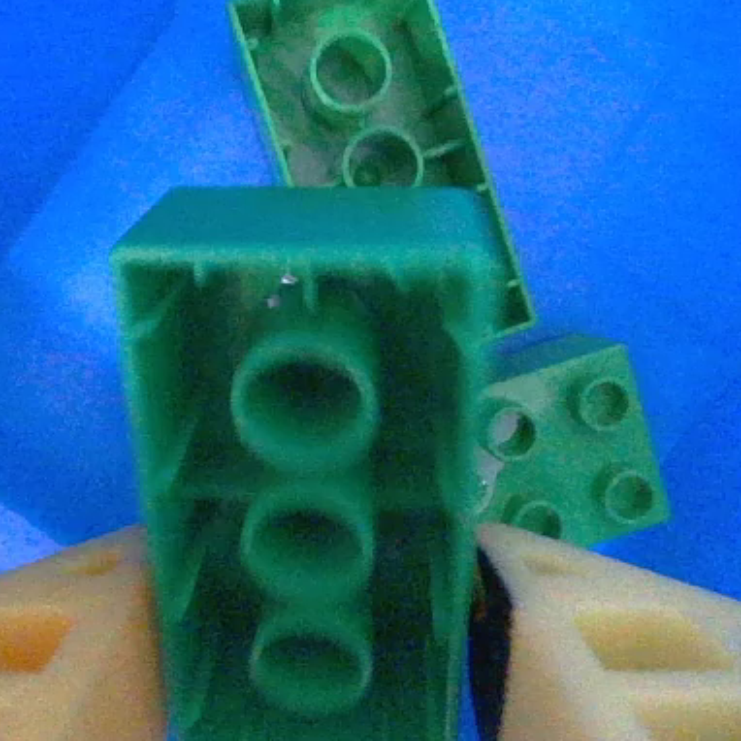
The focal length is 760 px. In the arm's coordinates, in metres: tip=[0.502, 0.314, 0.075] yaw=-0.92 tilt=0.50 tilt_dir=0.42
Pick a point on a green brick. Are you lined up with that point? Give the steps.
Green brick: at (309, 392)
Where the gripper would land: (321, 565)
Offset right in the image ≈ -0.004 m
Offset up in the image ≈ 0.024 m
Image right, in the arm's axes = (cos(yaw), sin(yaw)) = (cos(-0.92), sin(-0.92)) = (0.606, -0.796)
Image up, in the arm's axes = (-sin(yaw), cos(yaw)) = (0.796, 0.606)
Move = offset right * image right + offset up * image up = -0.004 * (0.606, -0.796) + 0.024 * (0.796, 0.606) = (0.017, 0.018) m
Target = tip + move = (0.502, 0.314) + (0.017, 0.018) = (0.519, 0.332) m
Length of the move = sqrt(0.017^2 + 0.018^2) = 0.025 m
Lined up (within 0.02 m)? 0.025 >= 0.02, so no
